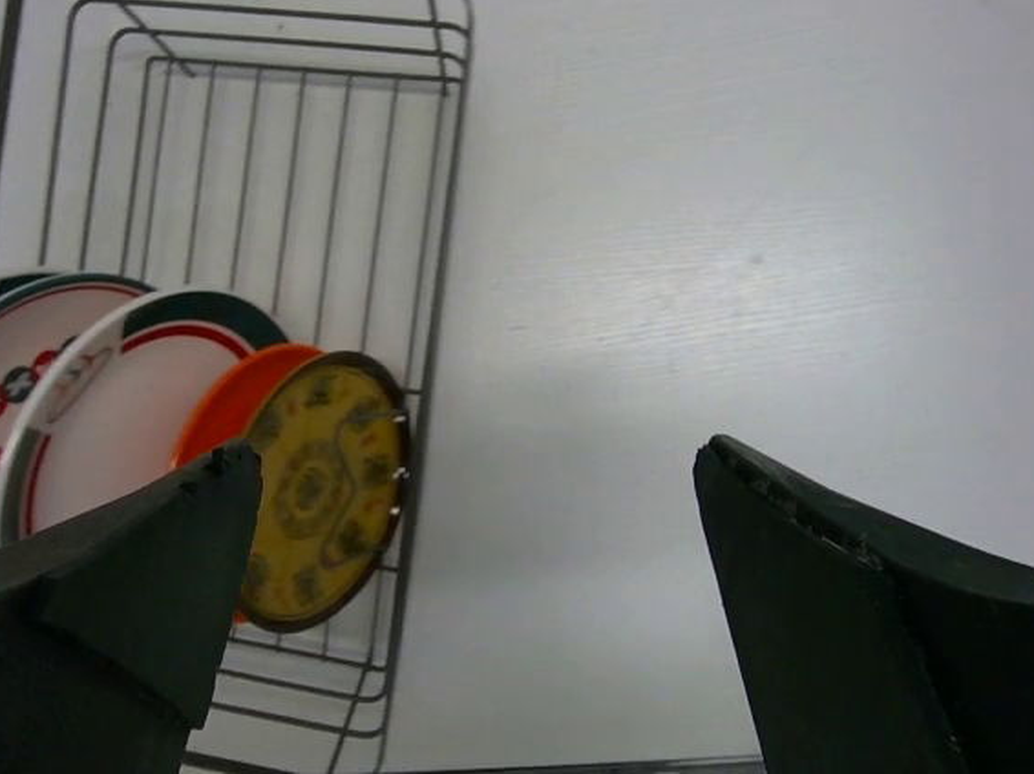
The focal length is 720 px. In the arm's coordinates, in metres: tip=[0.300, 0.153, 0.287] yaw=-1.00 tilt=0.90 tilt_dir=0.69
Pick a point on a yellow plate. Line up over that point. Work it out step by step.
Yellow plate: at (320, 491)
Going straight down, the gripper lands at: (554, 402)
Error right in the picture: about -0.126 m
Error up in the picture: about -0.046 m
Picture right, in the arm's axes = (cos(yaw), sin(yaw)) = (cos(-1.00), sin(-1.00)) = (0.540, -0.841)
Picture up, in the arm's axes = (-sin(yaw), cos(yaw)) = (0.841, 0.540)
Move = error right * picture right + error up * picture up = -0.126 * (0.540, -0.841) + (-0.046) * (0.841, 0.540) = (-0.107, 0.081) m
Target = tip + move = (0.300, 0.153) + (-0.107, 0.081) = (0.193, 0.234) m
Distance to move = sqrt((-0.107)^2 + 0.081^2) = 0.134 m
Lined up to begin with (within 0.02 m)? 0.134 >= 0.02, so no
